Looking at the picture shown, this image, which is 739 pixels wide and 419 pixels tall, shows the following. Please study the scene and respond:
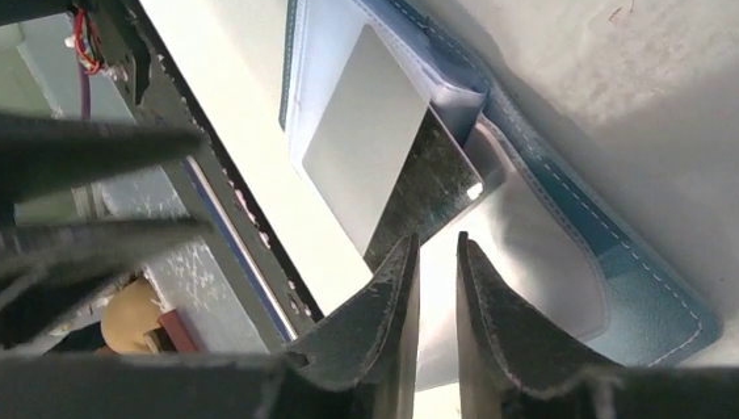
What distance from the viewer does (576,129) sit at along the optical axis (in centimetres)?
12.4

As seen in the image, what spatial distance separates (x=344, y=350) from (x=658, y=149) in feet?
0.25

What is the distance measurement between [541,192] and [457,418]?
0.14m

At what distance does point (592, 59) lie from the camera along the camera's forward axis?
0.369ft

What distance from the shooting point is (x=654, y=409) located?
0.03 m

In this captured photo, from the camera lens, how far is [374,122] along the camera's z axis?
0.539ft

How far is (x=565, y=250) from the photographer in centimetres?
13.2

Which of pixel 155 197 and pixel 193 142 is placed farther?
pixel 155 197

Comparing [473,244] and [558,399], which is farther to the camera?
[473,244]

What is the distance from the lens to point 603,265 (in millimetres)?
125

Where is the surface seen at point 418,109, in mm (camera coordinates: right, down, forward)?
(13, -26, 145)

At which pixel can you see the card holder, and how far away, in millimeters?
(656, 314), 119 millimeters

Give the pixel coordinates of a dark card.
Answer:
(427, 196)

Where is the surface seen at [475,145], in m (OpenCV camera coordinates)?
(0.027, -0.016, 0.142)

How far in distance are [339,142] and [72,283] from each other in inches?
3.36

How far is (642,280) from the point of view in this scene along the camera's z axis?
11.8 cm

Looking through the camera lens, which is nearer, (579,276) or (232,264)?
(579,276)

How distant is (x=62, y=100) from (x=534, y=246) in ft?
2.46

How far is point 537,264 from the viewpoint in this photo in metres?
0.14
